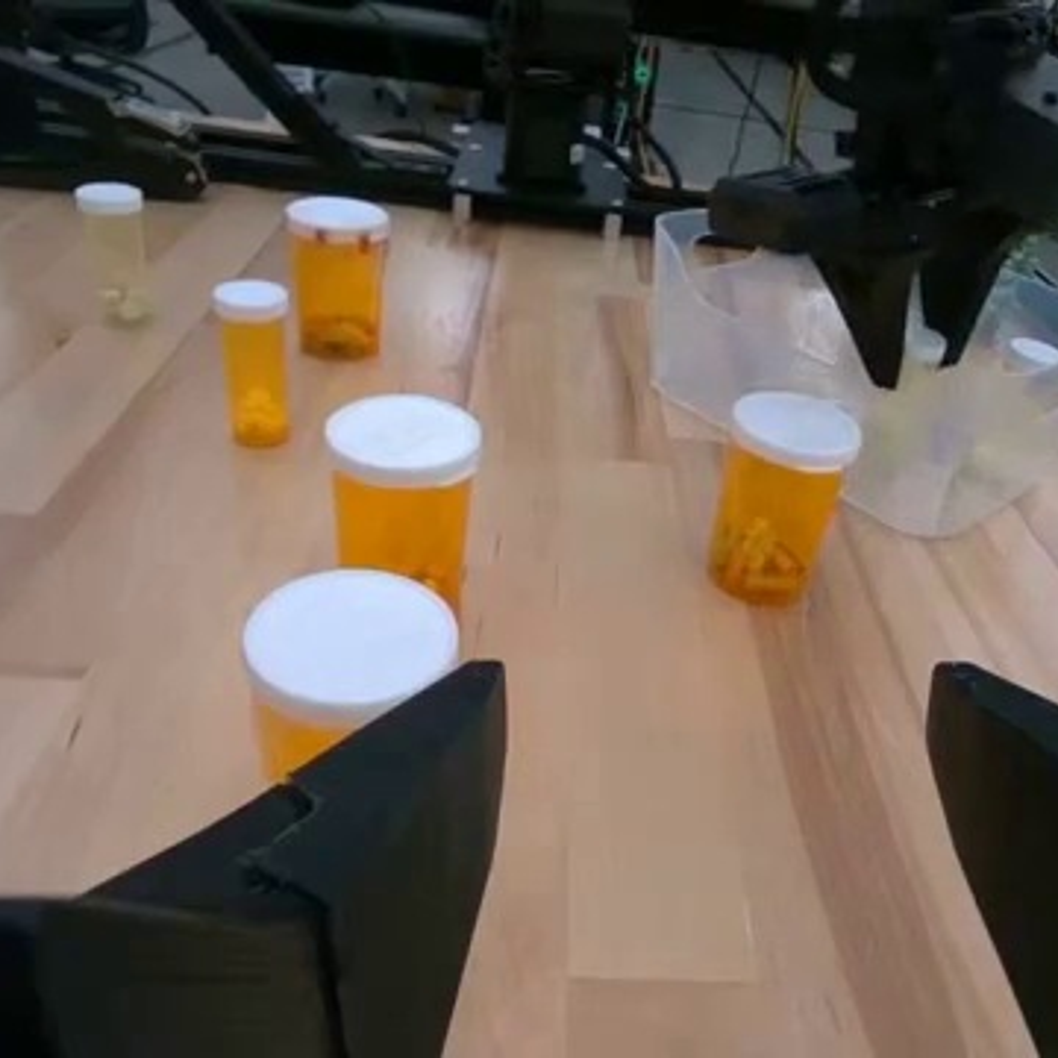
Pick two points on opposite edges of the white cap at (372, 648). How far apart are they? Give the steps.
Actual span ≈ 4.5 cm
Endpoints: (245, 648), (456, 648)
Span in pixels = 456 − 245 = 211 px
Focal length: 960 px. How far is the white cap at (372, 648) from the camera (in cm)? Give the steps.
Depth = focal length × actual span ÷ span in pixels = 960 × 4.5 ÷ 211 = 20.5 cm
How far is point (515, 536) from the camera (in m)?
0.371
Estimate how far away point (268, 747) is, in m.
0.211
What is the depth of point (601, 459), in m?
0.429
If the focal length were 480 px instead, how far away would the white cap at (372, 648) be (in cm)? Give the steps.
Depth = focal length × actual span ÷ span in pixels = 480 × 4.5 ÷ 211 = 10.2 cm
